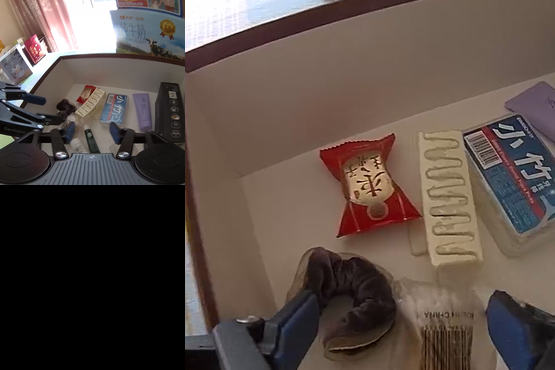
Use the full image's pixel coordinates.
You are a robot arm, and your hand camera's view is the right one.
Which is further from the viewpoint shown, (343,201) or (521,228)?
(343,201)

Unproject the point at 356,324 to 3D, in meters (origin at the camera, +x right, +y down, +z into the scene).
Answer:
(-0.007, 0.070, 0.209)

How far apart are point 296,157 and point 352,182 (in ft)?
0.200

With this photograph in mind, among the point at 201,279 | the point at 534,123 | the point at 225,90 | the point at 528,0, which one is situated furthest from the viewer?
the point at 534,123

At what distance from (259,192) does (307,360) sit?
11.8 cm

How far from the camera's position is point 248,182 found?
29.4 cm

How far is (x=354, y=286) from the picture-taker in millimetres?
220

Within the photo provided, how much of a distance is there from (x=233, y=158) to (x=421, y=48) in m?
0.140

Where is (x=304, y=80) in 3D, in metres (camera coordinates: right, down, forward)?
(-0.039, -0.061, 0.246)

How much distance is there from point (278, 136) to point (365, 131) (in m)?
0.064

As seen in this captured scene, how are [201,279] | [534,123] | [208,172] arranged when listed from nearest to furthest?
[201,279], [208,172], [534,123]

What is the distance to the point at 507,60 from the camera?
0.297m

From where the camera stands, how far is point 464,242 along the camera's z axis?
21.6 cm

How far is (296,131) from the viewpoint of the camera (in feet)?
0.922

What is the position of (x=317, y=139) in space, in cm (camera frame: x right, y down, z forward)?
(-3.7, -3.2, 29.6)

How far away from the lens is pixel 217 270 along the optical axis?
16.1 centimetres

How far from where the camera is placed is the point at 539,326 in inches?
3.74

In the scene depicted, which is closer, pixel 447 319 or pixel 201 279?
pixel 201 279

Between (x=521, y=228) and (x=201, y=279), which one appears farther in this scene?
(x=521, y=228)

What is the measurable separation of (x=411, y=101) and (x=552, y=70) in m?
0.130

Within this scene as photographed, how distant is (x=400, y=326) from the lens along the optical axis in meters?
0.222

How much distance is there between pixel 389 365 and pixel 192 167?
14.8cm

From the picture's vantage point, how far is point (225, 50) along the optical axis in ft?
0.689
